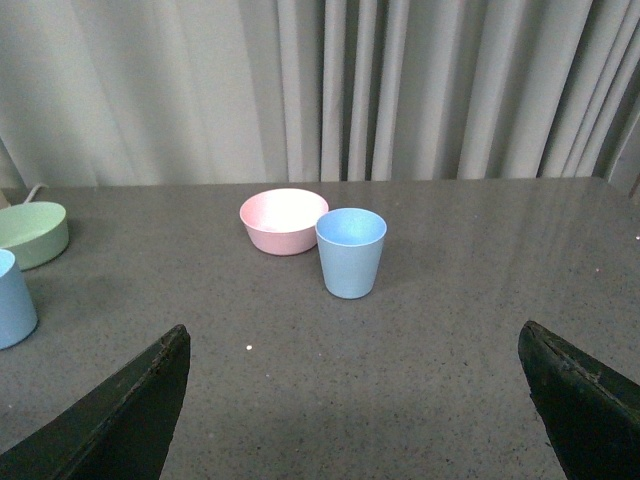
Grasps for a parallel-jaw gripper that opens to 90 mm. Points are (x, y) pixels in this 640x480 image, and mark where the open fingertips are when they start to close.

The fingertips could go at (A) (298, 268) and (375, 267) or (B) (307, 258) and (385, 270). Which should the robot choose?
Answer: B

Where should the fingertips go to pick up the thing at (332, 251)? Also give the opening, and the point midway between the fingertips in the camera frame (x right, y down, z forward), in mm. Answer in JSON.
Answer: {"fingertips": [[312, 263], [389, 263]], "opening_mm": 82, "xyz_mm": [33, 20, 427]}

